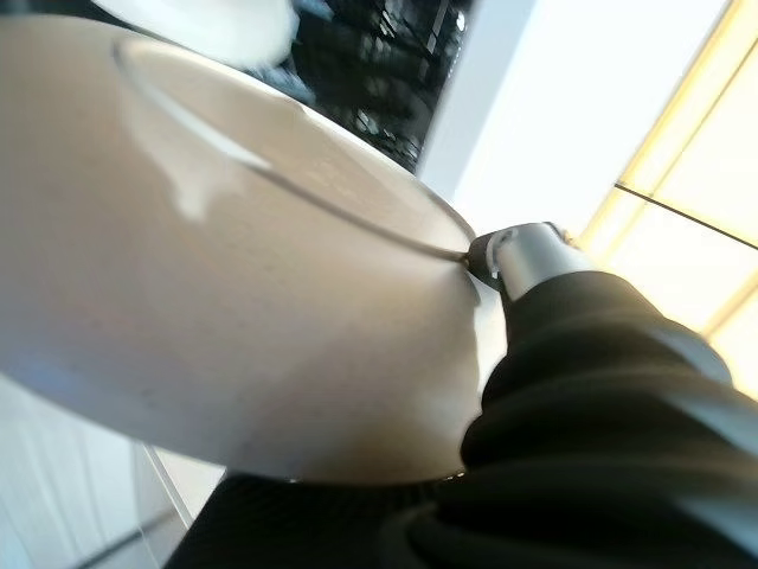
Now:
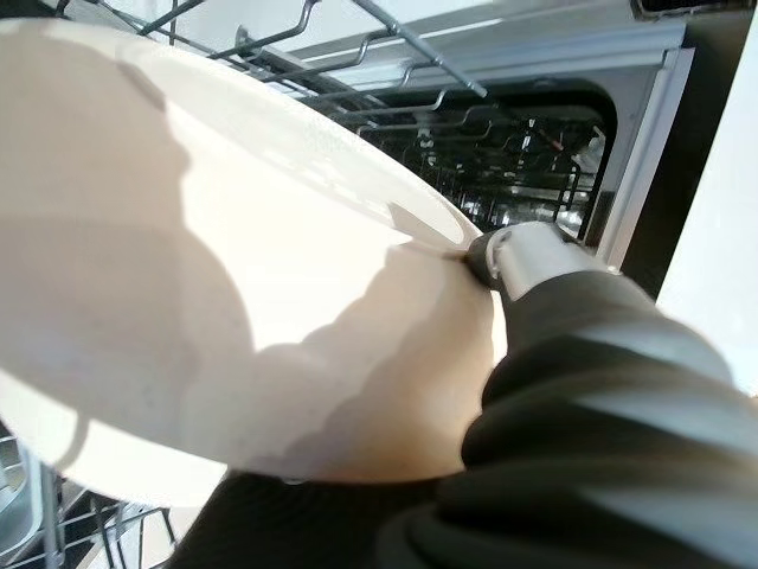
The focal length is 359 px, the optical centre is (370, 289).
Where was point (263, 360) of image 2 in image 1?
moved
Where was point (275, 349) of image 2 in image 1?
moved
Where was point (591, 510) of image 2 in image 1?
on the gripper
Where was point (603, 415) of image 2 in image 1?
on the gripper
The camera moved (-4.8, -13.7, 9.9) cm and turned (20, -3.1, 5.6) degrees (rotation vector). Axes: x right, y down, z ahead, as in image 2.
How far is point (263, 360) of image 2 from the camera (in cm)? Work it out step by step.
In image 1: it moved, so can't triangulate
Depth ≈ 6.8 cm
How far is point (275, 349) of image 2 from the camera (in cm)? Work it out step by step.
In image 1: it moved, so can't triangulate
Depth ≈ 6.9 cm
